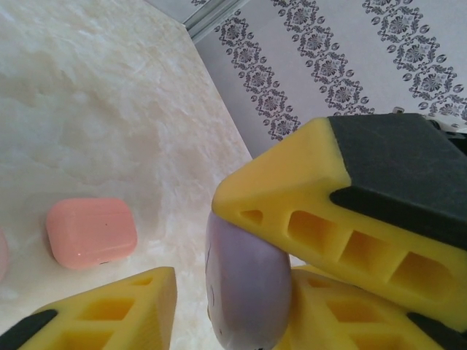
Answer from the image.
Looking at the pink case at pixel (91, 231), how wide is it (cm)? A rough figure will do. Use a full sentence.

The breadth of the pink case at pixel (91, 231) is about 5 centimetres.

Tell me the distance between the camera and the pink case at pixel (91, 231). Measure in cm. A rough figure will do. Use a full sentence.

From where the picture was taken, the pink case at pixel (91, 231) is about 18 centimetres away.

